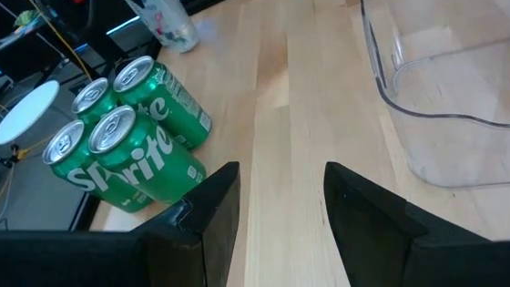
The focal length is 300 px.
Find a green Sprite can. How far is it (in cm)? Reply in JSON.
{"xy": [76, 168], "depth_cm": 29.5}
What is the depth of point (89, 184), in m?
0.312
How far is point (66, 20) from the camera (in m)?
1.994
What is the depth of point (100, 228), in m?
0.382
